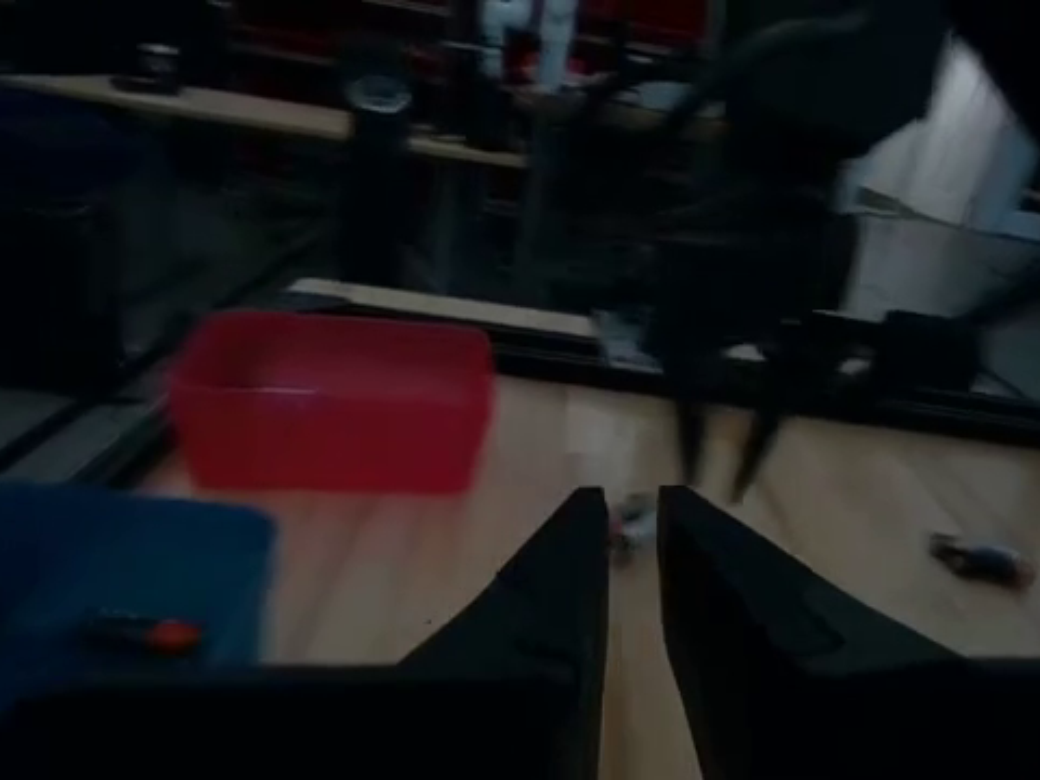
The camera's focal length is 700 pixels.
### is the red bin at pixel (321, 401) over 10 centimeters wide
yes

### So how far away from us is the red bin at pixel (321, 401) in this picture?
390 millimeters

